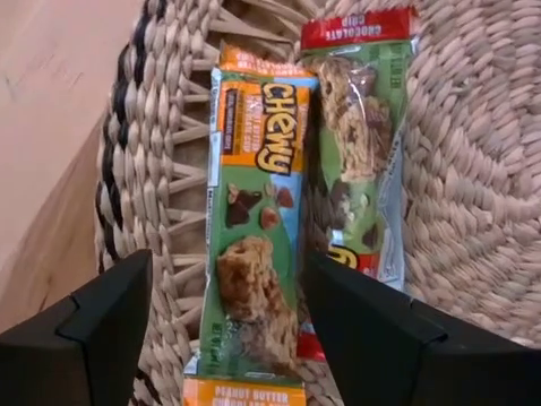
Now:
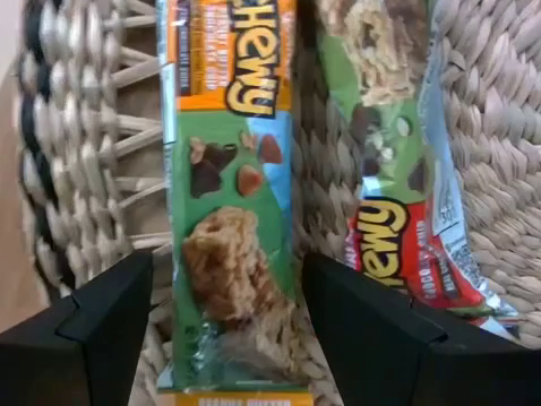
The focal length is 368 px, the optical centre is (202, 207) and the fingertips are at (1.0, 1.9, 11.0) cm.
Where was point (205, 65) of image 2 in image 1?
[243, 134]
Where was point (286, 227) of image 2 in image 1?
[292, 257]
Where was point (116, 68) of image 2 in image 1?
[175, 129]
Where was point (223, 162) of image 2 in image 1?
[251, 203]
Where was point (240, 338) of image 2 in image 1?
[253, 336]
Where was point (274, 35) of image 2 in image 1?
[293, 119]
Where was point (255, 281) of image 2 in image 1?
[267, 292]
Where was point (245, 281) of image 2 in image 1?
[260, 292]
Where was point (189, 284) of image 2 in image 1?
[218, 291]
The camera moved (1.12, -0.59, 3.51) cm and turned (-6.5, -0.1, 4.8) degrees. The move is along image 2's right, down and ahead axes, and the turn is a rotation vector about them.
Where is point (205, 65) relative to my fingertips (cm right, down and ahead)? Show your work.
Match in image 1: (243, 134)
Lens distortion: small
Without the rotation = (243, 134) rotated by (6.5, 0.1, -4.8) degrees = (237, 86)
Disparity in x = 237 - 205 = 32 px
Pixels from centre = 237 - 202 = 35 px
Depth = (focal length * move right - pixels from centre * move ahead) / disparity = (368 * 1.12 - 35 * 3.51) / 32 = (412.16 - 122.85) / 32 = 289.31 / 32 = 9.0 cm
Right of the camera = (x - centre x) * depth / focal length = (205 - 202) * 9.0 / 368 = 0.1 cm
Down from the camera = (y - centre y) * depth / focal length = (65 - 207) * 9.0 / 368 = -3.5 cm
Offset = (right, down, depth) - fingertips = (0.1, -3.5, 9.0) - (1.0, 1.9, 11.0) = (-0.9, -5.4, -2.0) cm
Is that point where the fingertips would close? no
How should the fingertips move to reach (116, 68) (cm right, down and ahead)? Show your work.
Match in image 1: (175, 129)
Lens distortion: small
Without the rotation = (175, 129) rotated by (6.5, 0.1, -4.8) degrees = (166, 87)
Disparity in x = 166 - 116 = 50 px
Pixels from centre = 166 - 202 = -36 px
Depth = (focal length * move right - pixels from centre * move ahead) / disparity = (368 * 1.12 - (-36) * 3.51) / 50 = (412.16 - (-126.36)) / 50 = 538.52 / 50 = 10.8 cm
Right of the camera = (x - centre x) * depth / focal length = (116 - 202) * 10.8 / 368 = -2.5 cm
Down from the camera = (y - centre y) * depth / focal length = (68 - 207) * 10.8 / 368 = -4.1 cm
Offset = (right, down, depth) - fingertips = (-2.5, -4.1, 10.8) - (1.0, 1.9, 11.0) = (-3.5, -6.0, -0.2) cm
Is that point where the fingertips would close? no
